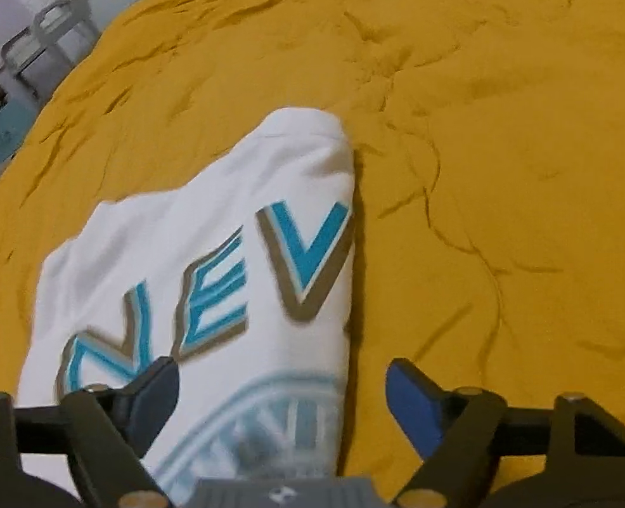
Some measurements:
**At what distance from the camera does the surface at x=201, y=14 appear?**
891 mm

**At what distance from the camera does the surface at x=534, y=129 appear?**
251 mm

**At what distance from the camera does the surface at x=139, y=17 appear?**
948 mm

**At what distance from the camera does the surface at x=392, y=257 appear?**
247 mm

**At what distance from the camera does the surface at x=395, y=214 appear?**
267 mm

